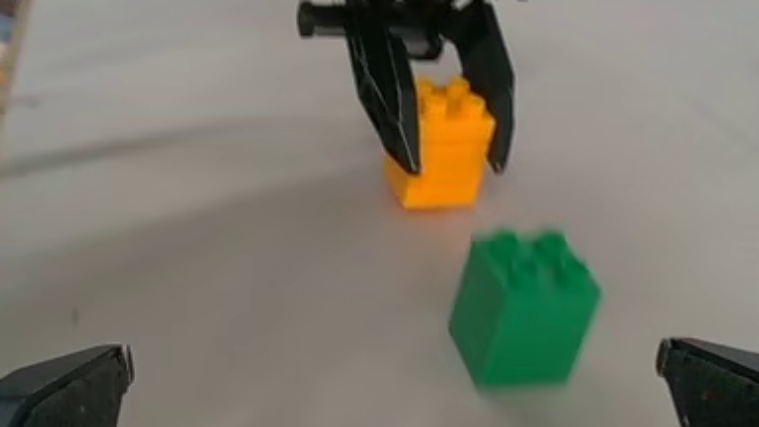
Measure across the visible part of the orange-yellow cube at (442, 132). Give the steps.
Actual span ≈ 5.4 cm
Edges: (427, 211), (454, 79)
Apparent span = √((454 − 427)² + (211 − 79)²) = 135 px
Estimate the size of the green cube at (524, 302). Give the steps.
Actual span ≈ 4.7 cm
Edges: (524, 236), (524, 386)
Apparent span = 386 − 236 = 150 px
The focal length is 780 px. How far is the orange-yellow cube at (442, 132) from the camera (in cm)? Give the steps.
Depth = focal length × actual span / apparent span = 780 × 5.4 / 135 = 31.2 cm
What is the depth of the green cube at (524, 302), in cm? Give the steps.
Depth = focal length × actual span / apparent span = 780 × 4.7 / 150 = 24.4 cm
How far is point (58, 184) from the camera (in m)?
0.305
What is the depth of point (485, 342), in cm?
23.6
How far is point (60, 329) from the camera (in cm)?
23.9
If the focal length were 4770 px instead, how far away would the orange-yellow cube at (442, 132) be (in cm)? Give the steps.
Depth = focal length × actual span / apparent span = 4770 × 5.4 / 135 = 190.8 cm
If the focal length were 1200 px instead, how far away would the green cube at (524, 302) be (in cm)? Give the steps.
Depth = focal length × actual span / apparent span = 1200 × 4.7 / 150 = 37.6 cm
